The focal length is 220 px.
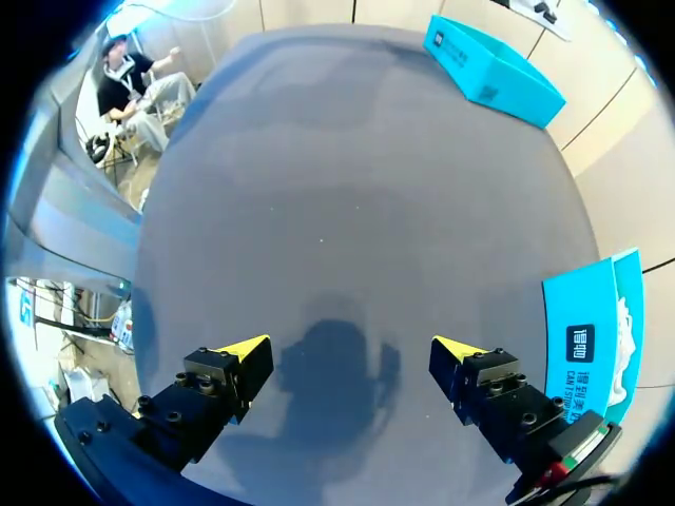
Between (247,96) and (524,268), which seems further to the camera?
(247,96)

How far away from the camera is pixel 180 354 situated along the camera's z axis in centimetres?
20.0

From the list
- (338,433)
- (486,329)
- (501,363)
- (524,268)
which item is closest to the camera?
(501,363)

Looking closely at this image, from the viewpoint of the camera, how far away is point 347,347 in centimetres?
22.2

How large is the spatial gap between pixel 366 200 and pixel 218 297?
214 mm

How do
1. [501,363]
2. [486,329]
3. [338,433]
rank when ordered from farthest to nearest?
[486,329] > [338,433] > [501,363]

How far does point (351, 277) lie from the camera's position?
0.792 ft

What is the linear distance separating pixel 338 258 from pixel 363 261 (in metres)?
0.028

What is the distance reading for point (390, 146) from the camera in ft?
0.962

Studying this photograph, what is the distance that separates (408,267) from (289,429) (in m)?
0.237

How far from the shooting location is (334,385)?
0.210 metres

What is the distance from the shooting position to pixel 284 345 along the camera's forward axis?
0.218 m

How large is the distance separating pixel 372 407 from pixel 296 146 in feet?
1.154

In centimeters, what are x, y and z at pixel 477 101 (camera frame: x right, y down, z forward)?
(28.6, -36.1, 35.1)

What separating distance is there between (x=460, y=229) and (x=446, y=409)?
0.232 metres

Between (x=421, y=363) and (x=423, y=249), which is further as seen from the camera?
(x=423, y=249)

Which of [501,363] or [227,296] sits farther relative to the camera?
[227,296]

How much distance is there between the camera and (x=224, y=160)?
10.70 inches

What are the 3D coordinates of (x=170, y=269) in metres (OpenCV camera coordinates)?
(-0.246, 0.013, 0.226)

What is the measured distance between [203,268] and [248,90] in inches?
14.71

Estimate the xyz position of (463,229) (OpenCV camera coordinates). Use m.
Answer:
(0.148, -0.040, 0.267)

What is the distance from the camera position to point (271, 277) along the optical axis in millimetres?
235

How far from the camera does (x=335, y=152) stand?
11.16 inches
